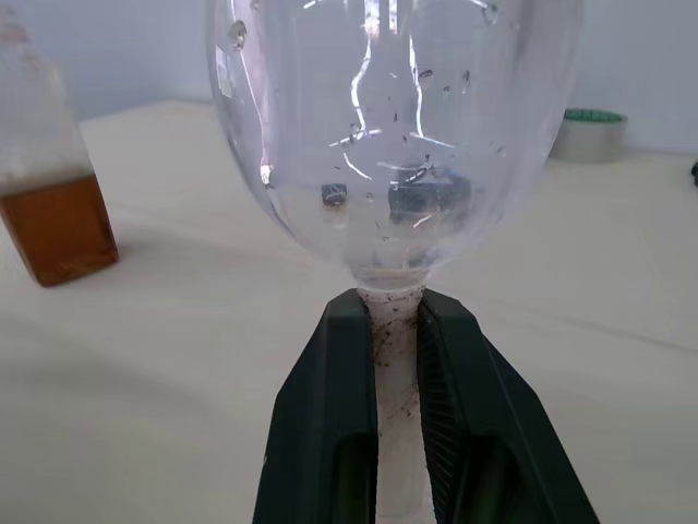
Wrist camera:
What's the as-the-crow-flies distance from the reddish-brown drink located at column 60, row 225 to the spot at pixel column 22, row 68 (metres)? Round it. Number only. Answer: 0.09
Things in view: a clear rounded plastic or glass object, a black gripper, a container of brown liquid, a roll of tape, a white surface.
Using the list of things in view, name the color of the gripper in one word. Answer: Black
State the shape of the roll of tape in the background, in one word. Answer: Round
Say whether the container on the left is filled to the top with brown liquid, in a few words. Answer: No, only partly filled.
